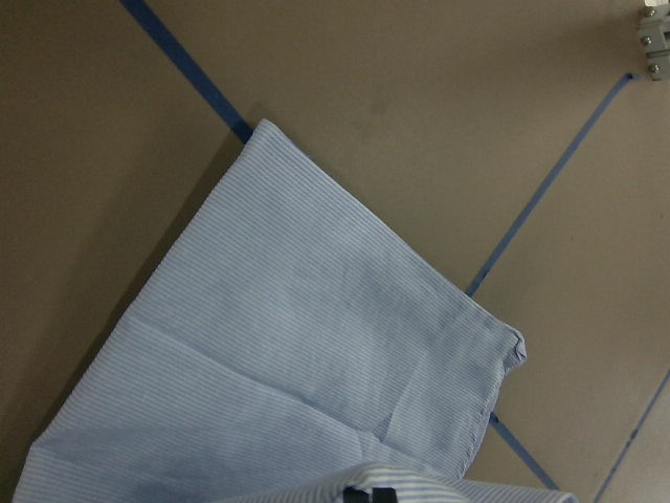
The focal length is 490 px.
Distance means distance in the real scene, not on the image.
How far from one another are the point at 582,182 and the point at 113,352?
1.439 feet

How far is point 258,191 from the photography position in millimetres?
293

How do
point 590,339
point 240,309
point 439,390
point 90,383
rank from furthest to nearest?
point 590,339, point 439,390, point 240,309, point 90,383

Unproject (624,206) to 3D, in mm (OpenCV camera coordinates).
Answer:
(314, -52, 528)

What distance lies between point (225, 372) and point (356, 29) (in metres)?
0.234

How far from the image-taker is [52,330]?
25.5 centimetres

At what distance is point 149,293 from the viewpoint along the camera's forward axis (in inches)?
10.61

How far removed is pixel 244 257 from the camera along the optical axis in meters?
0.294

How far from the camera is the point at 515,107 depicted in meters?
0.411

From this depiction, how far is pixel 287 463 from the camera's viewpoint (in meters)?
0.326

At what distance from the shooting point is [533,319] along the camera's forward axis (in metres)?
0.472

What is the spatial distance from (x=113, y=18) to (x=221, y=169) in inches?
3.63

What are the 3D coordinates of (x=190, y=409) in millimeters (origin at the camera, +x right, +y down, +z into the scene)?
(-85, 90, 283)

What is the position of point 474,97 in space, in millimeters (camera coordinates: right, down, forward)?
(110, -124, 386)

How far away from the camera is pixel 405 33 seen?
0.341m

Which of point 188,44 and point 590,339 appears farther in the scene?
point 590,339

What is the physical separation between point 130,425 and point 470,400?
28.3cm

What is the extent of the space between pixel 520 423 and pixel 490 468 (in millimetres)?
55

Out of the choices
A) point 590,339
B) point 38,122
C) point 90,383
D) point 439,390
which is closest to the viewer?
point 38,122

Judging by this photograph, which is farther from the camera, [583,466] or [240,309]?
[583,466]

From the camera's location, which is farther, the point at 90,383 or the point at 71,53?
the point at 90,383

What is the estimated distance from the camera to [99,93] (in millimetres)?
248

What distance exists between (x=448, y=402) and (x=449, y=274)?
111 millimetres
